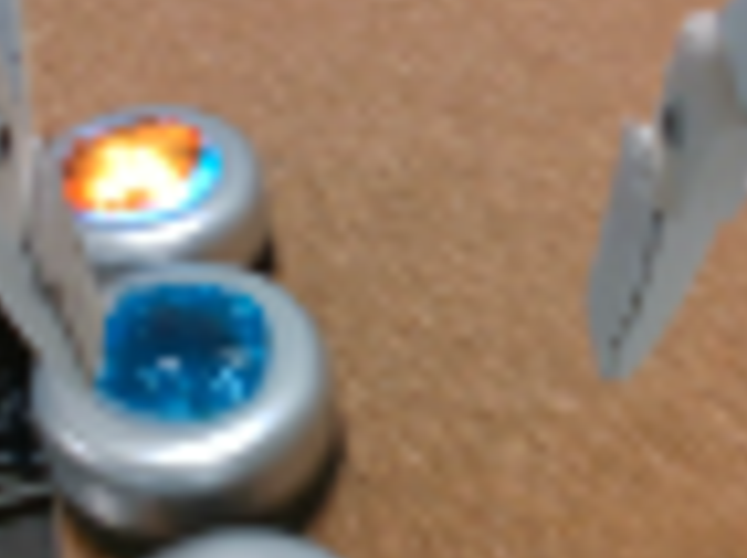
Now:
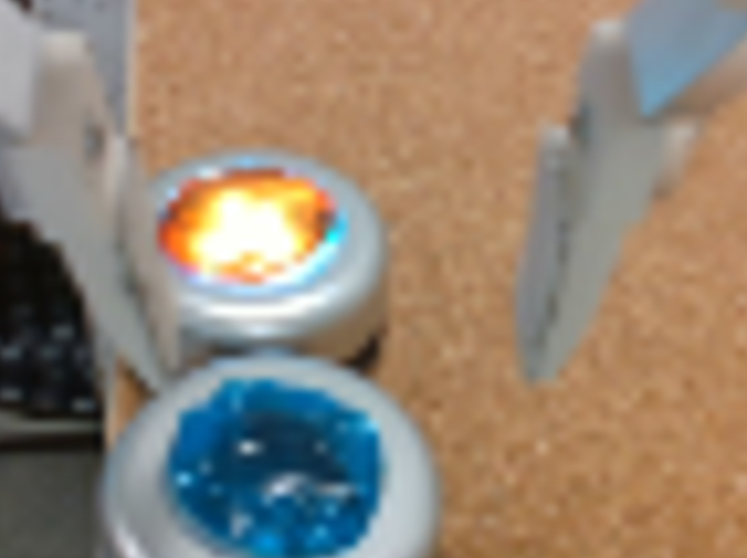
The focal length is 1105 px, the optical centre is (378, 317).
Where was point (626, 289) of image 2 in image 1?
[490, 181]
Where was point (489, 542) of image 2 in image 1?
[390, 402]
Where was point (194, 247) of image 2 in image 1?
[88, 196]
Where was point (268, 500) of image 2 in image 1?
[173, 375]
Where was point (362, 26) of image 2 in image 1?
[232, 4]
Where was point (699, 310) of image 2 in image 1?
[557, 186]
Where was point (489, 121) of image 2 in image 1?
[355, 64]
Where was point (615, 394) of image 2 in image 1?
[489, 267]
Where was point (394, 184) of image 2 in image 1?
[276, 131]
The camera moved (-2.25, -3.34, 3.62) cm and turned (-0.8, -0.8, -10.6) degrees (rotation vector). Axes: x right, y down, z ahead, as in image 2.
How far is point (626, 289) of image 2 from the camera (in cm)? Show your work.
Same point in image 1: (490, 181)
Lens distortion: small
Corrected for the turn = (490, 181) rotated by (0.8, 0.8, 10.6) degrees = (530, 190)
Parallax in y = 190 - 289 = -99 px
Pixels from centre = 190 - 317 = -127 px
Depth = (focal length × move down - pixels from centre × move ahead) / parallax = (1105 × (-3.34) - (-127) × 3.62) / (-99) = (-3690.7 - (-459.74)) / (-99) = -3230.96 / (-99) = 32.6 cm
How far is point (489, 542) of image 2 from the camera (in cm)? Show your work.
Same point in image 1: (390, 402)
Lens distortion: small
Corrected for the turn = (390, 402) rotated by (0.8, 0.8, 10.6) degrees = (391, 389)
Parallax in y = 389 - 542 = -153 px
Pixels from centre = 389 - 317 = 72 px
Depth = (focal length × move down - pixels from centre × move ahead) / parallax = (1105 × (-3.34) - 72 × 3.62) / (-153) = (-3690.7 - 260.64) / (-153) = -3951.34 / (-153) = 25.8 cm
